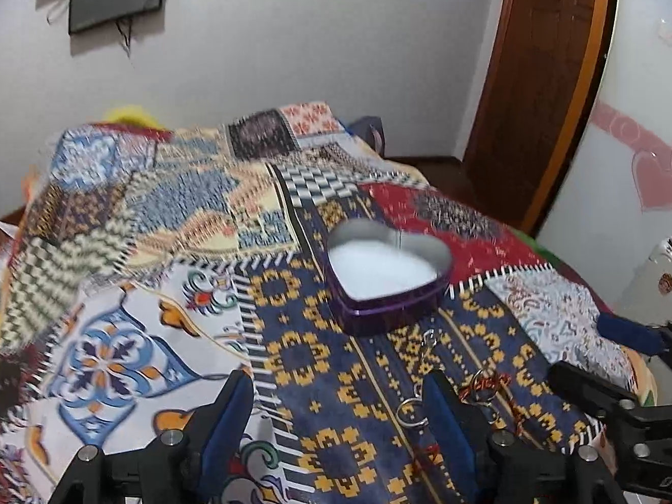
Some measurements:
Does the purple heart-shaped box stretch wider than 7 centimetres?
yes

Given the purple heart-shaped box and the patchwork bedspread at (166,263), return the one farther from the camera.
the patchwork bedspread

